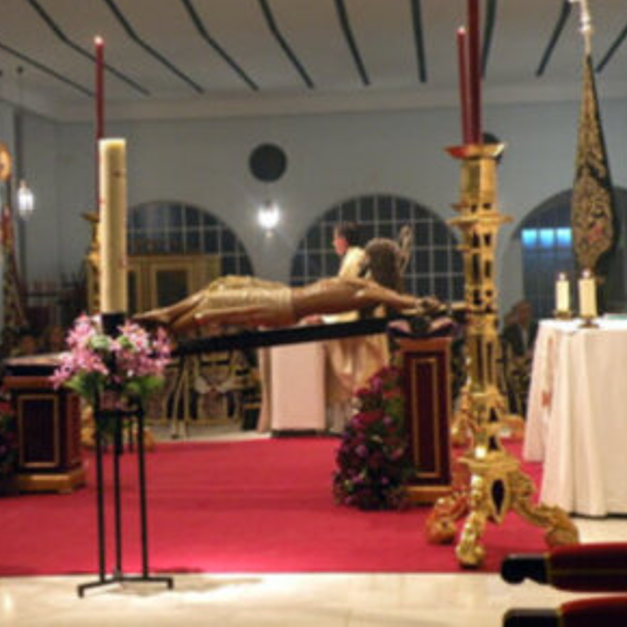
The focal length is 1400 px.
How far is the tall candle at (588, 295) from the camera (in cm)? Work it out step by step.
Opposite edges: (586, 270), (588, 319)
Physical size ≈ 26.6 cm
Size in the image = √((588 - 586)² + (319 - 270)²) = 49 px
Depth = focal length × physical size / size in the image = 1400 × 26.6 / 49 = 760.0 cm
